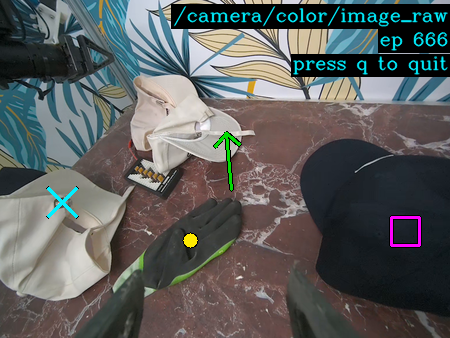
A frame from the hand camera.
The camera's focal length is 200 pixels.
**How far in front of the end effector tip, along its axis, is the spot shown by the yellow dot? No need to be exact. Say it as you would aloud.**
seven inches

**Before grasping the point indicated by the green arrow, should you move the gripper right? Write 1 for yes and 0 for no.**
1

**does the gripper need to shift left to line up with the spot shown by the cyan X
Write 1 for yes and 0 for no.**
1

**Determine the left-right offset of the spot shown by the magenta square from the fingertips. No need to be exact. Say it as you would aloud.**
right seven inches

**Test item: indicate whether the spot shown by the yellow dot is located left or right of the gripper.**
left

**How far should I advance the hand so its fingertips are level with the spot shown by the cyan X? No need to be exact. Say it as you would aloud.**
nine inches

